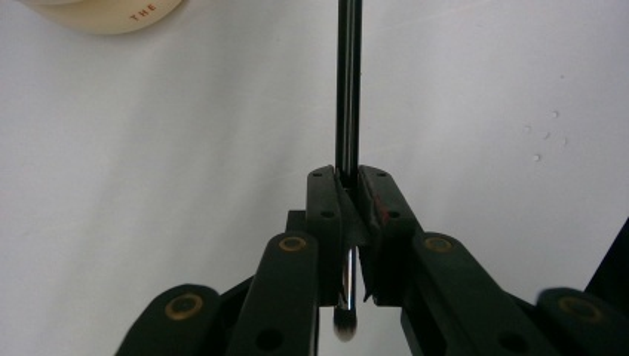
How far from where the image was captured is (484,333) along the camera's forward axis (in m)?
0.048

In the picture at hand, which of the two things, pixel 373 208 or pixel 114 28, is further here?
pixel 114 28

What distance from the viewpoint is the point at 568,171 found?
0.525 ft

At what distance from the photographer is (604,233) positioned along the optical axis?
0.534ft

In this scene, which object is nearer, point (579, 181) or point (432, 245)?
point (432, 245)

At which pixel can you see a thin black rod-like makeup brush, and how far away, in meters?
(349, 82), 0.086 meters

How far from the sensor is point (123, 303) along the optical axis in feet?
0.596

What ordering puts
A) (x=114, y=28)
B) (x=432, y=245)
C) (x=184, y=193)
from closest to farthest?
(x=432, y=245) < (x=114, y=28) < (x=184, y=193)

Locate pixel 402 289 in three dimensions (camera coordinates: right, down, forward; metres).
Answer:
(0.021, 0.027, 0.077)

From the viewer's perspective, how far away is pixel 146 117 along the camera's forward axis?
0.169 meters

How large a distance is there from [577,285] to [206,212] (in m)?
0.199

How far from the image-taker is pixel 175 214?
174 mm

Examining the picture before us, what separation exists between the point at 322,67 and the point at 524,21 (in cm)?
9.9

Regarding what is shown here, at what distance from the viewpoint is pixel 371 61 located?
0.160m

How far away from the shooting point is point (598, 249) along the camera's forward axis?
16.4cm

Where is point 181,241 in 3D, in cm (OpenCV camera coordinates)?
(-7.3, 3.4, 17.6)

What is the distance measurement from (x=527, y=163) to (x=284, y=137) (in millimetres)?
124

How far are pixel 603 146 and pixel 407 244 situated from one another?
15.0 cm
